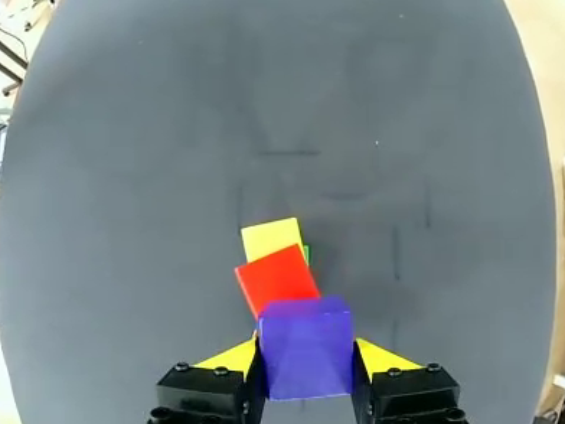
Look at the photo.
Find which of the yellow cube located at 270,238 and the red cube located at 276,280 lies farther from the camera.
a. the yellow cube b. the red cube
a
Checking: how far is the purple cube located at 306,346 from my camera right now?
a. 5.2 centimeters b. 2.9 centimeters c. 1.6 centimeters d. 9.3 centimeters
d
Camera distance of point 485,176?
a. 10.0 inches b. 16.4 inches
a
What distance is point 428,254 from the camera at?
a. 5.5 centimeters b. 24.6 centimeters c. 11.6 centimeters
b
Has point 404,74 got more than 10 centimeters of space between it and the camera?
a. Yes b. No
a
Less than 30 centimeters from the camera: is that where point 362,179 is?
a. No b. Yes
b
